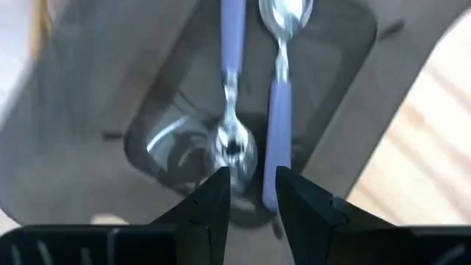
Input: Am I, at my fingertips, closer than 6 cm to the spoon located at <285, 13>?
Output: No.
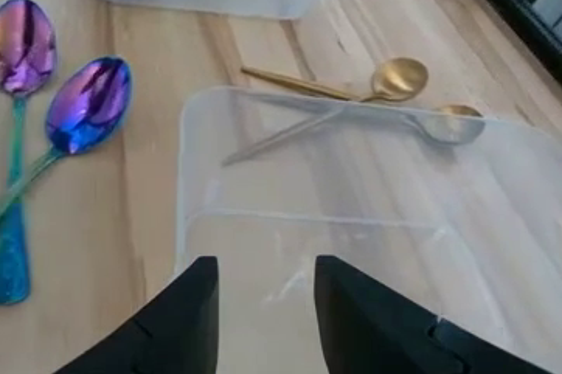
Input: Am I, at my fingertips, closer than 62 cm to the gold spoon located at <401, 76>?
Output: Yes.
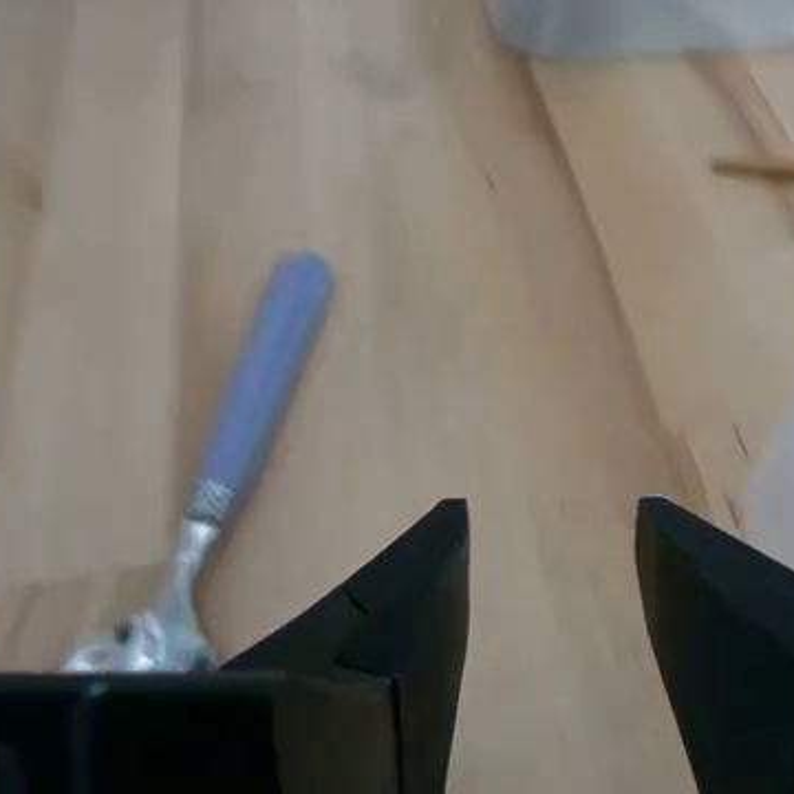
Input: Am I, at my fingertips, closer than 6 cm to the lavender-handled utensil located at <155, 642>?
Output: No.
